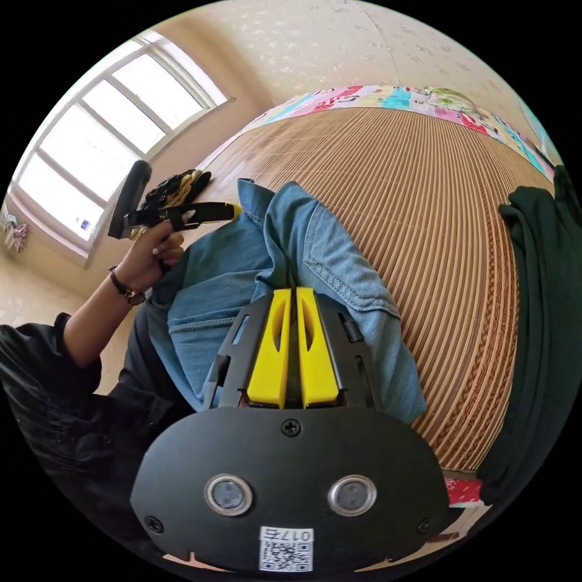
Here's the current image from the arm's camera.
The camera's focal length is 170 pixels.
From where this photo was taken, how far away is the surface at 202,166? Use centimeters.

approx. 64.3cm

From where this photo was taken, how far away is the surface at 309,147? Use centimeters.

approx. 30.3cm

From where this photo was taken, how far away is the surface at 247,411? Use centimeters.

approx. 4.8cm

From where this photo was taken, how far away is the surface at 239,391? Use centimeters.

approx. 6.0cm

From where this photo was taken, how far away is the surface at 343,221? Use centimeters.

approx. 19.4cm

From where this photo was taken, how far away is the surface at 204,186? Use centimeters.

approx. 48.9cm

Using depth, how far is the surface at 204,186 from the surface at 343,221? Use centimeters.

approx. 57.0cm

